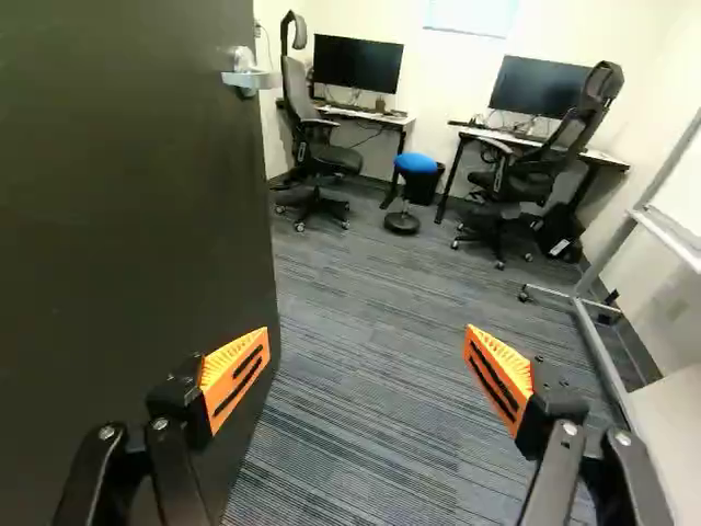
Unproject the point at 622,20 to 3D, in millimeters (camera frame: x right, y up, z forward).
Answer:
(1953, 1886, 1805)

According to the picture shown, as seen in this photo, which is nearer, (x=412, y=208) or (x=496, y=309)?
(x=496, y=309)

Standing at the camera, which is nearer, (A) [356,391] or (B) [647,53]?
(A) [356,391]

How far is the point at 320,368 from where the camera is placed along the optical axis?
1.113 m

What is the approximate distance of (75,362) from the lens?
260mm

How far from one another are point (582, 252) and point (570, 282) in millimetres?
410

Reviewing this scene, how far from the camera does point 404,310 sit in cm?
146.2

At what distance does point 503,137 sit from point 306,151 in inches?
60.23

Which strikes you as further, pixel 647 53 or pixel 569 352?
pixel 647 53

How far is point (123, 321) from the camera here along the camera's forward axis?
0.315 m

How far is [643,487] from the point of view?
0.080 m

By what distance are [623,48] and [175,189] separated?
3.174 m

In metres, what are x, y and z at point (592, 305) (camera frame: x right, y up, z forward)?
(1.398, -0.187, 1.547)

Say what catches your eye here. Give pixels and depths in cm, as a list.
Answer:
- dark bin (426, 189): 264.1 cm

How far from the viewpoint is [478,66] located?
2187mm

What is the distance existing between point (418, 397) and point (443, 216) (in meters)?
1.974

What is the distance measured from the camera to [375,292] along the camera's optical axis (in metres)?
1.562

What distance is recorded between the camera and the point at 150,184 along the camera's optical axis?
326 mm
